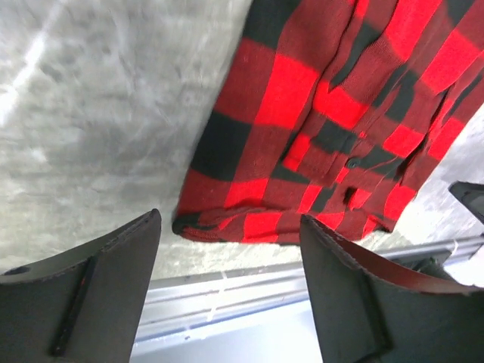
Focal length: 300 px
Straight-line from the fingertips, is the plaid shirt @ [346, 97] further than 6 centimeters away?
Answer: Yes.
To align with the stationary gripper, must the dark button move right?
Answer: No.
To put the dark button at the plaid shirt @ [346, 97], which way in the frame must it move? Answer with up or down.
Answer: Up.
